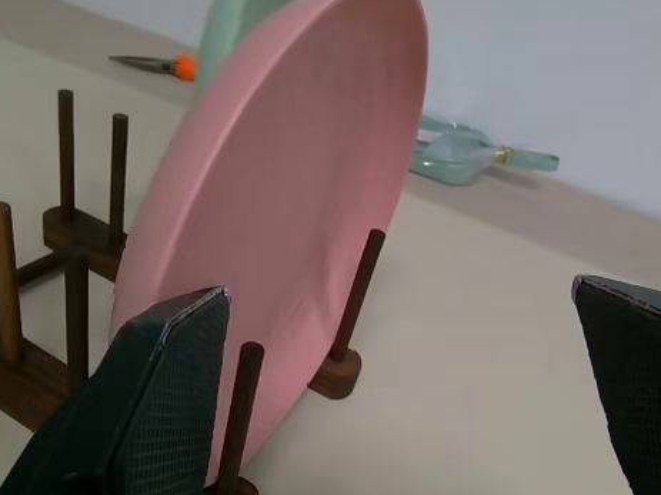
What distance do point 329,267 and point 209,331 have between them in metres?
0.183

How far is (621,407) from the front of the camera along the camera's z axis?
0.082m

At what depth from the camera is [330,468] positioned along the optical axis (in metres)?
0.243

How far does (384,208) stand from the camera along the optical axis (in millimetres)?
280

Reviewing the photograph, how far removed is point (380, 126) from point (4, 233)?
0.508ft

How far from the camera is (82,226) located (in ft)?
1.124

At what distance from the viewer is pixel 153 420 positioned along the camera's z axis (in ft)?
0.218

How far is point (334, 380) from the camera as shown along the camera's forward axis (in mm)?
275

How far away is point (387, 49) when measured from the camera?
21.0 cm

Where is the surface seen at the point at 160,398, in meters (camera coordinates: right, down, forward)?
(-0.021, 0.019, 0.069)

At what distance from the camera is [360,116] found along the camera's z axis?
23.4 centimetres

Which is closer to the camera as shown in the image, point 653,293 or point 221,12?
point 653,293

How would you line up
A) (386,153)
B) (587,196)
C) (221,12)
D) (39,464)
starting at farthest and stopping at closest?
(587,196) → (386,153) → (221,12) → (39,464)

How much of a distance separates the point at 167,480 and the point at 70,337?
0.166 meters

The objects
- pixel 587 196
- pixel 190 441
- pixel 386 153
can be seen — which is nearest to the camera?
pixel 190 441

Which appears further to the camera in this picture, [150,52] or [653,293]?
[150,52]

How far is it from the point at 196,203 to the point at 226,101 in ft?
0.075

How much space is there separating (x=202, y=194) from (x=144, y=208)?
0.048ft

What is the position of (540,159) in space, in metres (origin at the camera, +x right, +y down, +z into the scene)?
(0.230, -0.097, 0.614)

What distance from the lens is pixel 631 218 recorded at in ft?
1.979

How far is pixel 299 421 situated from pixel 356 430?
2.8 centimetres

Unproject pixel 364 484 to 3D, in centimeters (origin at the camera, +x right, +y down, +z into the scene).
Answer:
(1.5, 10.3, 24.0)
